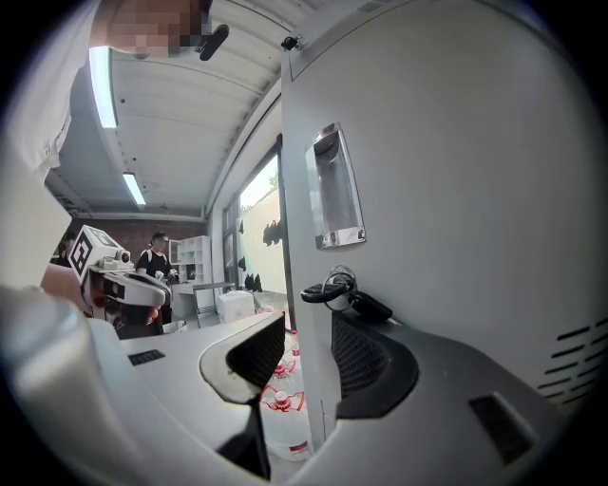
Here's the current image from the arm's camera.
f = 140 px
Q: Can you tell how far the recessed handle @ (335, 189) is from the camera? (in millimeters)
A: 104 mm
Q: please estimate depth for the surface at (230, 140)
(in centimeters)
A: 167.8 cm
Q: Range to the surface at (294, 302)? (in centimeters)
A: 13.9 cm
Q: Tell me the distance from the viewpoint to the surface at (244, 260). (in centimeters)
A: 229.7 cm
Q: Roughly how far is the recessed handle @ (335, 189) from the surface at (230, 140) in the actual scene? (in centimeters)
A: 238.5 cm
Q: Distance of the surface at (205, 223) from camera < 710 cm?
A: yes
